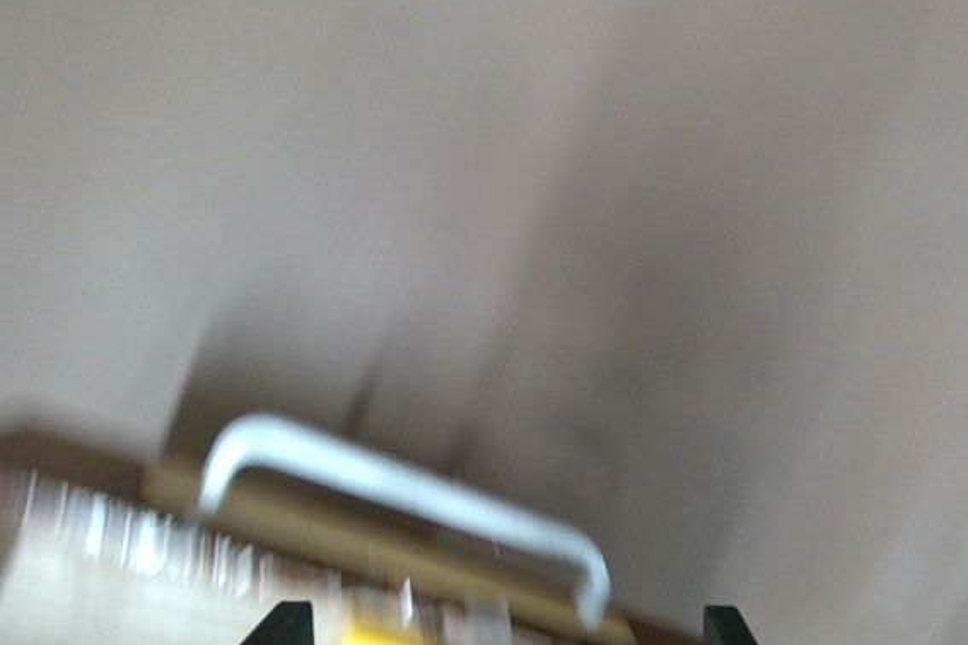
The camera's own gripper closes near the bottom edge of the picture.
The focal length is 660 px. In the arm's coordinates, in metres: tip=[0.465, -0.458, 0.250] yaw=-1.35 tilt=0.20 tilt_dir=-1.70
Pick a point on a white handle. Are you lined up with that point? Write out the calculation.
White handle: at (267, 441)
Going straight down, the gripper lands at: (460, 410)
Error right in the image ≈ -0.093 m
Error up in the image ≈ 0.010 m, after correcting for the viewing angle (in raw pixels, the point is below the landing spot)
Image right, in the arm's axes = (cos(yaw), sin(yaw)) = (cos(-1.35), sin(-1.35)) = (0.219, -0.976)
Image up, in the arm's axes = (-sin(yaw), cos(yaw)) = (0.976, 0.219)
Move = error right · image right + error up · image up = -0.093 · (0.219, -0.976) + 0.010 · (0.976, 0.219) = (-0.011, 0.093) m
Goal = tip + move = (0.465, -0.458) + (-0.011, 0.093) = (0.454, -0.365) m
Length of the move = √((-0.011)² + 0.093²) = 0.094 m
Lined up (within 0.02 m)? 0.094 ≥ 0.02, so no
